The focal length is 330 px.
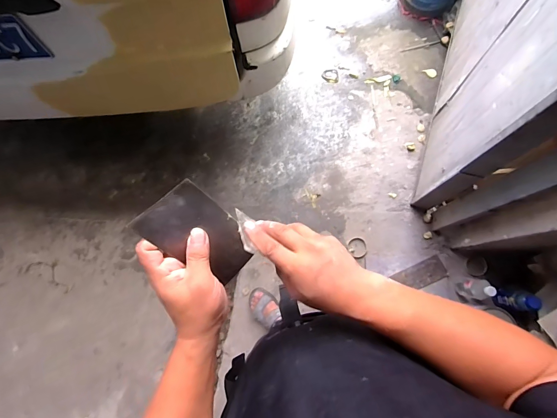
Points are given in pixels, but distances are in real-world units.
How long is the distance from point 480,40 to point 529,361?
1.203m

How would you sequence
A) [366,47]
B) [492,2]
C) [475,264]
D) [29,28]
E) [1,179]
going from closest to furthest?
[29,28]
[492,2]
[475,264]
[1,179]
[366,47]

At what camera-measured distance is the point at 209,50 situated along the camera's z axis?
2.994 ft

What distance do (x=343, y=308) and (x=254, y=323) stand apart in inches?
43.73

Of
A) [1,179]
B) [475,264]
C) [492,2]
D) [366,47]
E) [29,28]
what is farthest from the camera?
[366,47]

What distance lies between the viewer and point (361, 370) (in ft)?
0.993

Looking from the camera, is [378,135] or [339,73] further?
[339,73]

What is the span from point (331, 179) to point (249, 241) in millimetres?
1150

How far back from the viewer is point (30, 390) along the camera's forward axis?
4.334 feet

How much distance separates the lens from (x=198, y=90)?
1.077 meters

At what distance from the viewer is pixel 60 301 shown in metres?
1.429

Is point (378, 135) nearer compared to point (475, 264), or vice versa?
point (475, 264)

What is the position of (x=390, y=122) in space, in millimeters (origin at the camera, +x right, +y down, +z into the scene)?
(540, -416, 1568)

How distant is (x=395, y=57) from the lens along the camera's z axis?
1724 millimetres

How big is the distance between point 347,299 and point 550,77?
2.100 ft

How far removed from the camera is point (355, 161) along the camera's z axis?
1.478 metres

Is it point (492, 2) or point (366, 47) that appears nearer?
point (492, 2)

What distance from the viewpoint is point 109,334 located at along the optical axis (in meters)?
1.394

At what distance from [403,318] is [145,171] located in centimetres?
142.0

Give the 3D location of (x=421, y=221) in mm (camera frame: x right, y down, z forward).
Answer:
(608, 52, 1391)

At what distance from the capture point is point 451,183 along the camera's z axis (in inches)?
41.06

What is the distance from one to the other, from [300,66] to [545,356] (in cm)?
166.6

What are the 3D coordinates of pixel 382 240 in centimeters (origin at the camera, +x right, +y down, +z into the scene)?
(43.1, 13.1, 134.9)
